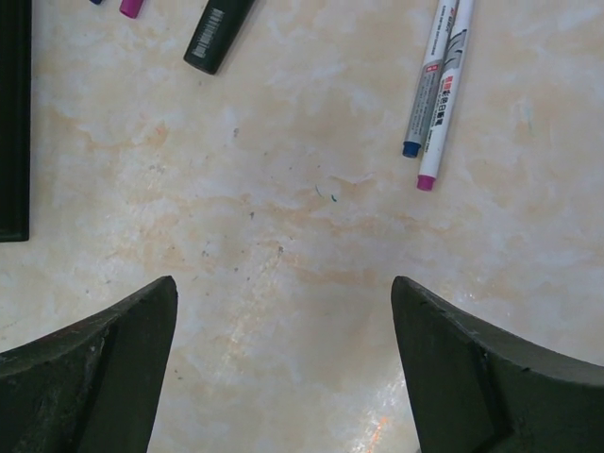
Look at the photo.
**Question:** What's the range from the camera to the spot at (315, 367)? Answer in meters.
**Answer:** ~0.254 metres

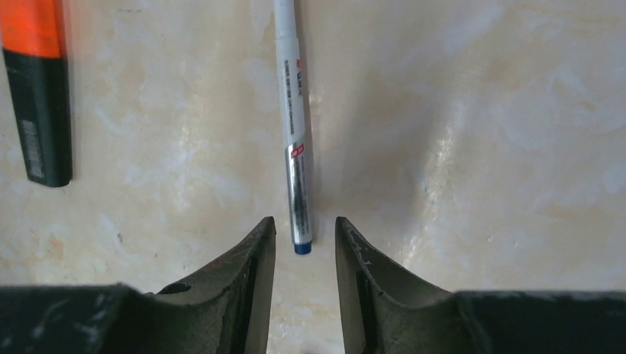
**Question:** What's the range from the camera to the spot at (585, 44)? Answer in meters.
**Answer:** ~0.119 metres

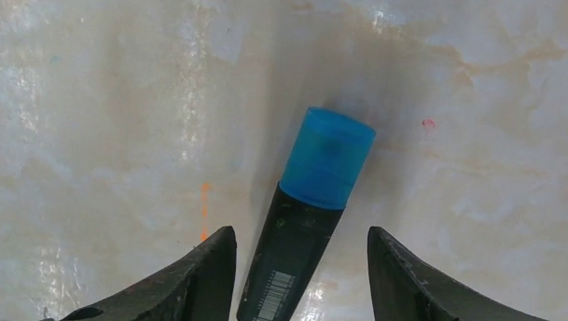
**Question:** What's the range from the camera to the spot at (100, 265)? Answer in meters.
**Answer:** ~0.188 metres

